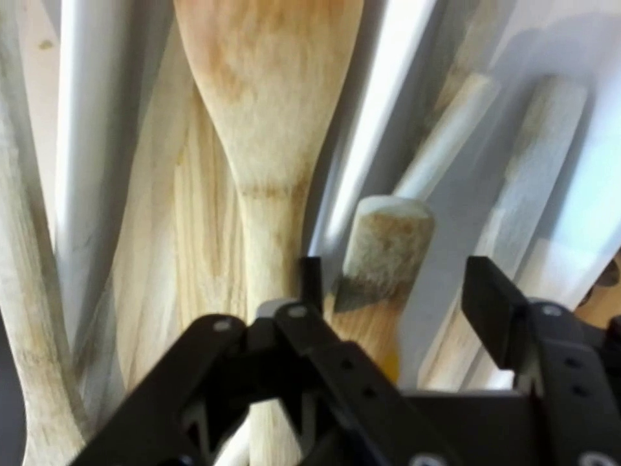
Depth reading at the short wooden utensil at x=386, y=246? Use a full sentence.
Along the camera's viewing axis, the short wooden utensil at x=386, y=246 is 148 millimetres out.

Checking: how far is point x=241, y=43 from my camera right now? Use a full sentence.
Point x=241, y=43 has a depth from the camera of 145 millimetres.

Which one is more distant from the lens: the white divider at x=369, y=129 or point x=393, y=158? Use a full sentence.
Of the two, the white divider at x=369, y=129 and point x=393, y=158, the farther is point x=393, y=158.

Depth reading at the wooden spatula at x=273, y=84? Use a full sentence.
Seen from the camera, the wooden spatula at x=273, y=84 lies at a depth of 148 millimetres.

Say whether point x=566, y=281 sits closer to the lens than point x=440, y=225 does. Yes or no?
yes

